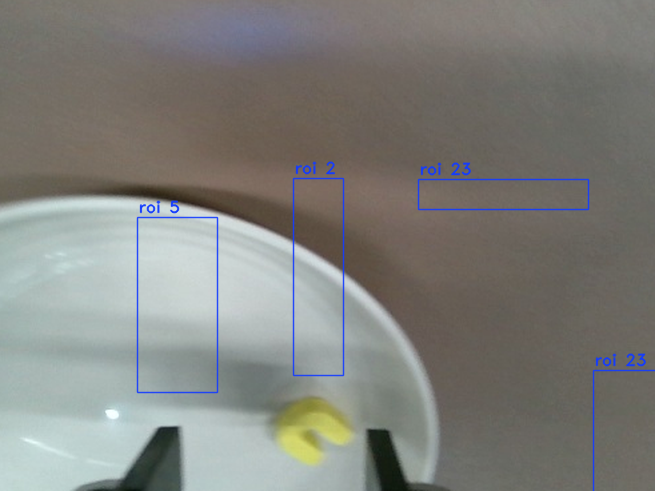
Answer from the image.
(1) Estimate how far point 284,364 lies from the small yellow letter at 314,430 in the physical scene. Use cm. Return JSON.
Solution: {"answer_cm": 3}
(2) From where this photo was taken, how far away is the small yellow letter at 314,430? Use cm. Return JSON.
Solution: {"answer_cm": 19}
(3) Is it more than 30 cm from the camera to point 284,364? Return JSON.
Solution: {"answer": false}
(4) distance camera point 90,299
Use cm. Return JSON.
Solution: {"answer_cm": 16}
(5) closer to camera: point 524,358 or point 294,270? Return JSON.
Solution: {"answer": "point 294,270"}
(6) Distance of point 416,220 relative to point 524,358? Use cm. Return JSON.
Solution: {"answer_cm": 7}
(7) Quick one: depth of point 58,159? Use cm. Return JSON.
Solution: {"answer_cm": 15}
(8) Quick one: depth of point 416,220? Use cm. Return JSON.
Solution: {"answer_cm": 17}
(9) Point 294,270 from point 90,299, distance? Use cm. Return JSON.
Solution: {"answer_cm": 7}
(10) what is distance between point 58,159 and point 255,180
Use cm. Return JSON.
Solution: {"answer_cm": 6}
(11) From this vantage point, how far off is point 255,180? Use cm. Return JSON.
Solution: {"answer_cm": 16}
